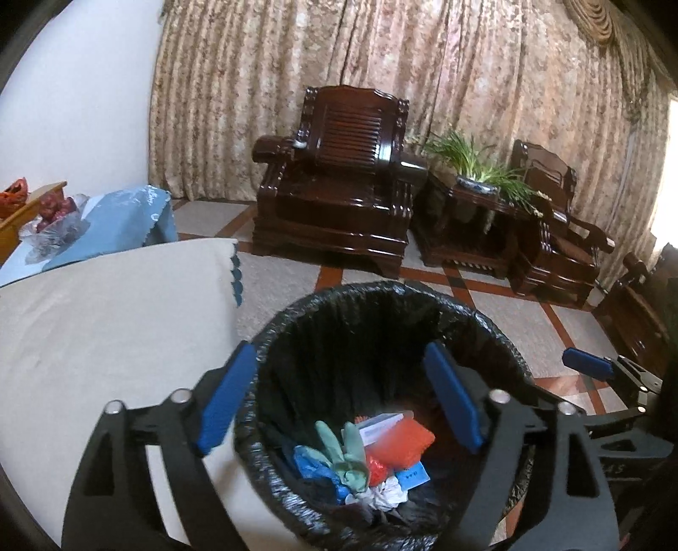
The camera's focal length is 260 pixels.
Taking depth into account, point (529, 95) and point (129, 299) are 2.532 meters apart.
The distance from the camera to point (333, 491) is 0.280 meters.
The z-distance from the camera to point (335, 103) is 1.472 meters.
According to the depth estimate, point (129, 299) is 0.305 meters from the camera.
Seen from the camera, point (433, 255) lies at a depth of 1.483 meters.
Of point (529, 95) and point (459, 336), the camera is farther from point (529, 95).
